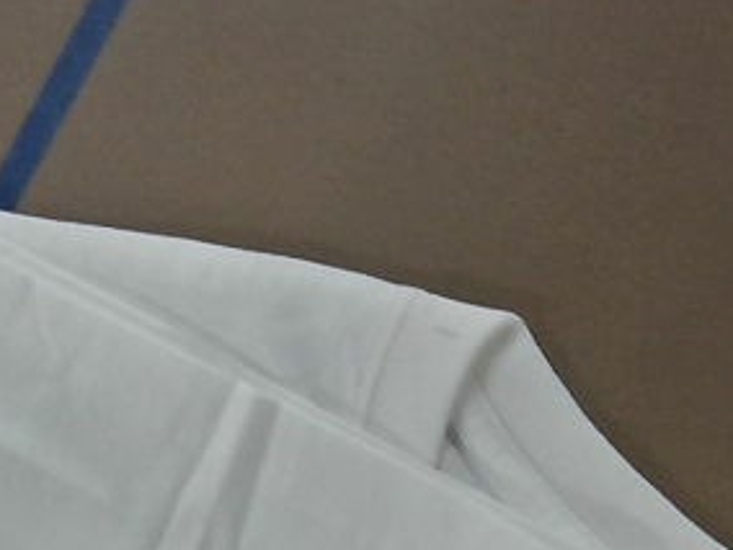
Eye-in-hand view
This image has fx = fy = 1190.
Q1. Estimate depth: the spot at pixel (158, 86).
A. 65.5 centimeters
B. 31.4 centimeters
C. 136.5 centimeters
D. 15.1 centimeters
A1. B. 31.4 centimeters

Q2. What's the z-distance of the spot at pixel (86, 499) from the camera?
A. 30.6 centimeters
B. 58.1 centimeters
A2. A. 30.6 centimeters

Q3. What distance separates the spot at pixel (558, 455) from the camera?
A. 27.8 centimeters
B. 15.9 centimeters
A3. A. 27.8 centimeters

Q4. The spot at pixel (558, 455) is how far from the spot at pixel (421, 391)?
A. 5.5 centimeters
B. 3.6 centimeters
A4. B. 3.6 centimeters

